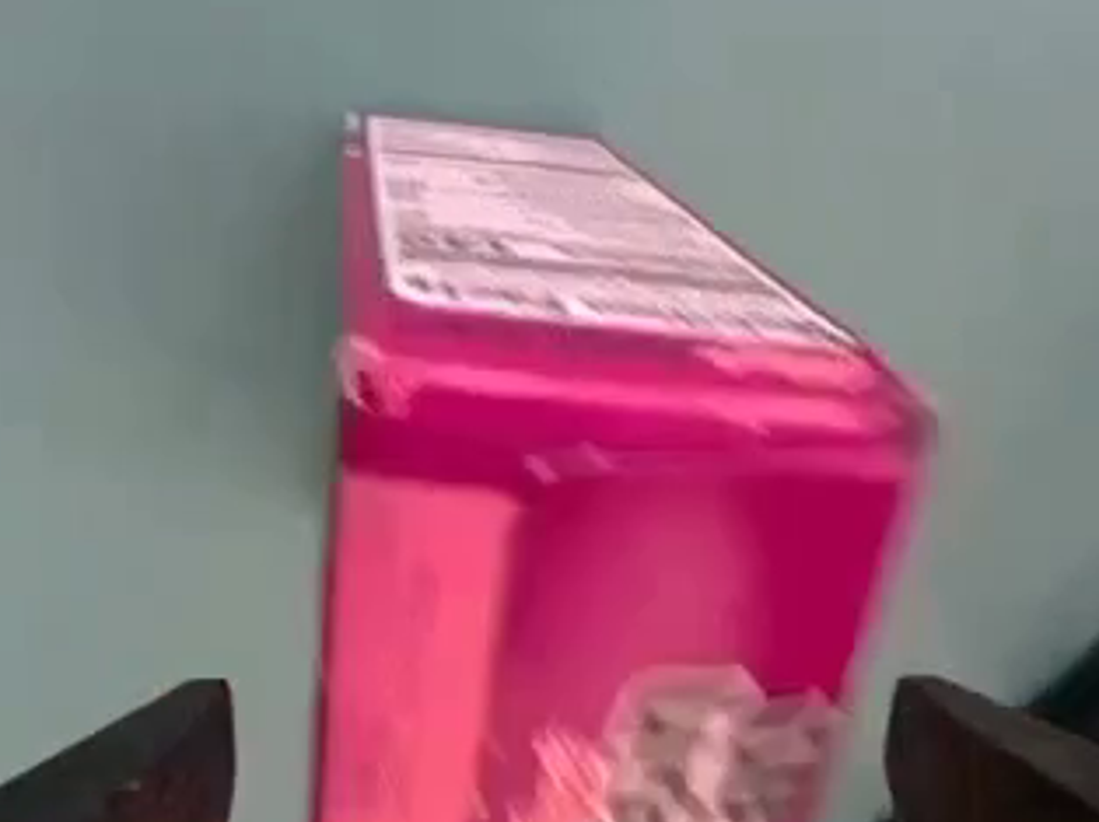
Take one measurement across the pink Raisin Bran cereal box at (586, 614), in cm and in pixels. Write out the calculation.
Physical span: about 3.8 cm
Edges: (328, 600), (862, 629)
Span in the image = sqrt((862 - 328)^2 + (629 - 600)^2) = 535 px
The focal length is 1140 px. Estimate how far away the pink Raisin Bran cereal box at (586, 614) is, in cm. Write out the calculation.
Depth = focal length * physical span / span in the image = 1140 * 3.8 / 535 = 8.1 cm
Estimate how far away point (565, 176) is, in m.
0.14
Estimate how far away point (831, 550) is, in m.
0.08
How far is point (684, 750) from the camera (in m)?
0.09
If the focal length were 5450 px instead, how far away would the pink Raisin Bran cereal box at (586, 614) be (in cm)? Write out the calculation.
Depth = focal length * physical span / span in the image = 5450 * 3.8 / 535 = 38.7 cm
